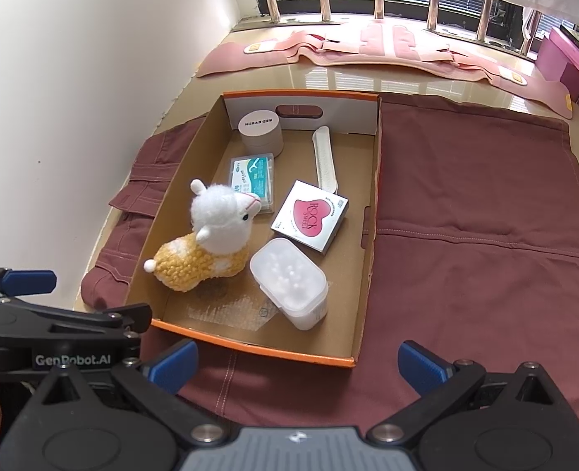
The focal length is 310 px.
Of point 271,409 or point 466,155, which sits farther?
point 466,155

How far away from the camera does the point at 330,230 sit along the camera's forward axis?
0.329 m

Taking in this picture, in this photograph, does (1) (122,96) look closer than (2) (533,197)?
No

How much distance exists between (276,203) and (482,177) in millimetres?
285

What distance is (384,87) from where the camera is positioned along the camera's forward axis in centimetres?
48.1

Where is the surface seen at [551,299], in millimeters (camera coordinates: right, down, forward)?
(319, 66, 269)

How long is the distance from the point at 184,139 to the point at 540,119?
613 mm

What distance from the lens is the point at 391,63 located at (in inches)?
19.52

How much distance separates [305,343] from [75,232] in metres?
0.361

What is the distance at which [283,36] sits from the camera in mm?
632

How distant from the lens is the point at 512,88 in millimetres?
458

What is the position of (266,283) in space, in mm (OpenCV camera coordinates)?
(-19, 39, 248)

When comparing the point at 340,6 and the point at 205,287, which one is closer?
the point at 205,287

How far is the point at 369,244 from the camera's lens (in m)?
0.281

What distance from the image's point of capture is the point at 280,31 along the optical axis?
0.651 meters

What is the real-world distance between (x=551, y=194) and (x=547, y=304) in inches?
7.08

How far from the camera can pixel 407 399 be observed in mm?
253

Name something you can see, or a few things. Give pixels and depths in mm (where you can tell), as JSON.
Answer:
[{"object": "open cardboard box", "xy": [372, 203]}, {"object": "round beige jar", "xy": [260, 130], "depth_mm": 383}, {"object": "teal floss pick box", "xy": [254, 176], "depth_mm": 375}, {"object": "white emery board", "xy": [326, 159], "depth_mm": 388}, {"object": "maroon cloth", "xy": [485, 240], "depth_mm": 318}]
